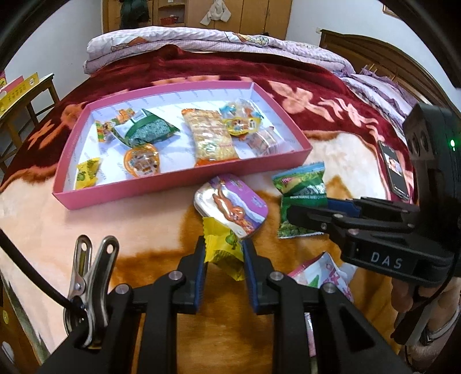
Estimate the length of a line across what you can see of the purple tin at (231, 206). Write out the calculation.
Physical span ≈ 5.8 cm
Edges: (206, 183), (256, 229)
Apparent span = sqrt((256 - 206)^2 + (229 - 183)^2) = 68 px
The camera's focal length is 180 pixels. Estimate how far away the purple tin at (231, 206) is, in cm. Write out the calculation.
Distance = focal length * physical span / apparent span = 180 * 5.8 / 68 = 15.4 cm
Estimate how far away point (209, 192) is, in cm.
14.9
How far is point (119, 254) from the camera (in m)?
0.124
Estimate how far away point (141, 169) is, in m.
0.153
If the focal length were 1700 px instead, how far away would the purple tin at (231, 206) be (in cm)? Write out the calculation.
Distance = focal length * physical span / apparent span = 1700 * 5.8 / 68 = 145.0 cm
